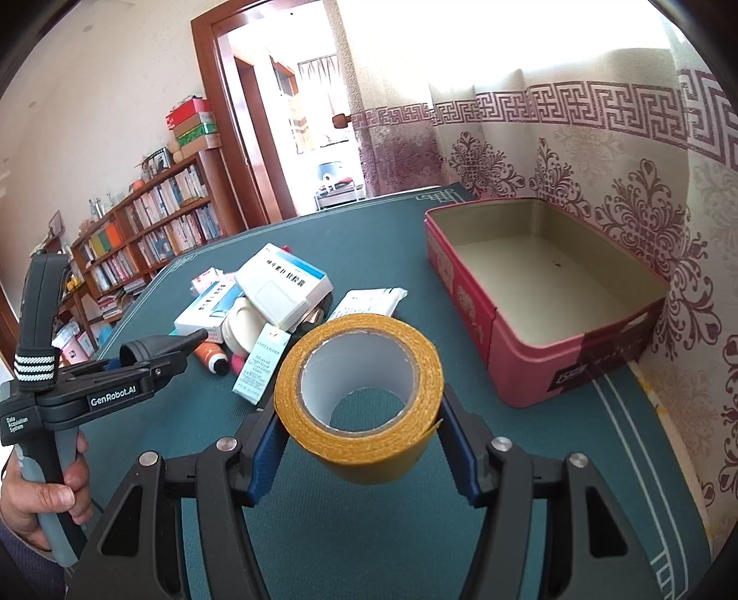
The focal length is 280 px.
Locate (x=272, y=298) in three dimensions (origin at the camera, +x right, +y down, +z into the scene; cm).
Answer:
(-8.7, -1.7, 26.0)

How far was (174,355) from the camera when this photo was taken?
0.622ft

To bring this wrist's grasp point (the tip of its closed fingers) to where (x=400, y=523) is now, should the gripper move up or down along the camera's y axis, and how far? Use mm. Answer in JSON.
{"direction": "down", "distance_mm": 82}

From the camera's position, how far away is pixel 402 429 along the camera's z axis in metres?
0.079

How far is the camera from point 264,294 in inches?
10.43

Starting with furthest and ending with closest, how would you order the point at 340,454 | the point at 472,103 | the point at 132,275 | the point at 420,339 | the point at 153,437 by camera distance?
the point at 132,275 → the point at 472,103 → the point at 153,437 → the point at 420,339 → the point at 340,454

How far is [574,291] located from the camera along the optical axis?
0.236 meters

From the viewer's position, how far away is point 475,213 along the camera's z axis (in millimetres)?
330

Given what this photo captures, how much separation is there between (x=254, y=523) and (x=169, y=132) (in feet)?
6.127

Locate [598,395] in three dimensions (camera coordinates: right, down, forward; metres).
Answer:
(0.174, 0.059, 0.152)

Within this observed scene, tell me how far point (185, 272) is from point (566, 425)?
0.708 m

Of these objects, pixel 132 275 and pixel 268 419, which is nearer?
pixel 268 419

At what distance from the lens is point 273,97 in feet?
7.187

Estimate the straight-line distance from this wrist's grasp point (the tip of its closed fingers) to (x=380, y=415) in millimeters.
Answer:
75

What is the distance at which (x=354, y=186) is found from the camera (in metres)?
3.226

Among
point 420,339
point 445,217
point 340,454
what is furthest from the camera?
point 445,217

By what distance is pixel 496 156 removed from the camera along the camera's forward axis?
35.2 cm

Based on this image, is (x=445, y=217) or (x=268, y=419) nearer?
(x=268, y=419)

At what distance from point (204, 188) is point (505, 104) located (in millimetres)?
1514

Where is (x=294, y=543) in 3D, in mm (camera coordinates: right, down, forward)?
(-43, 138, 128)

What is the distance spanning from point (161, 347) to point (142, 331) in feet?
1.035

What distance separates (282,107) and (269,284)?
10.764 ft

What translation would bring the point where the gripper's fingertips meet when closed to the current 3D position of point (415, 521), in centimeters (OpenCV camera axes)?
(2.8, 8.1, 0.0)

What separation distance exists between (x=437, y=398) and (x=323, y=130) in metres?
4.949

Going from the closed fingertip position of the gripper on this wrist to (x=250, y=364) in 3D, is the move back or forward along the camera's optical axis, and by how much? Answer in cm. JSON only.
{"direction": "forward", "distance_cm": 8.7}

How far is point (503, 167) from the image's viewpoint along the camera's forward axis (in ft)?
1.162
